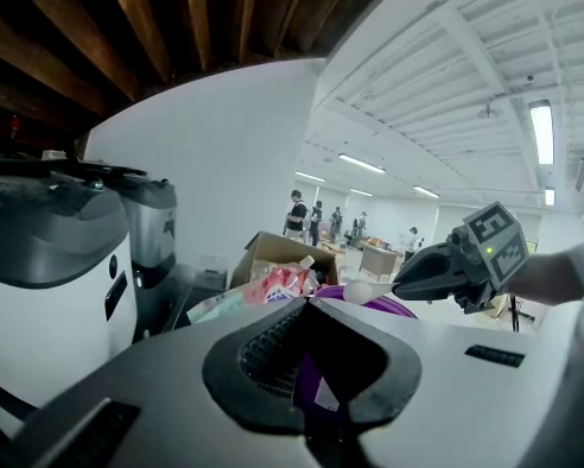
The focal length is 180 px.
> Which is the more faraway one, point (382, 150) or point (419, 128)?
point (382, 150)
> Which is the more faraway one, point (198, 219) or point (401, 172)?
point (401, 172)
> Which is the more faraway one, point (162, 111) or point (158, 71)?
point (162, 111)
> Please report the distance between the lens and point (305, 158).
13.2 feet
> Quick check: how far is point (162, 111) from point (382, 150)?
11.0 feet
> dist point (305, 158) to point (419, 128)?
8.5 feet
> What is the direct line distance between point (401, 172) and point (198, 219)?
14.4 feet
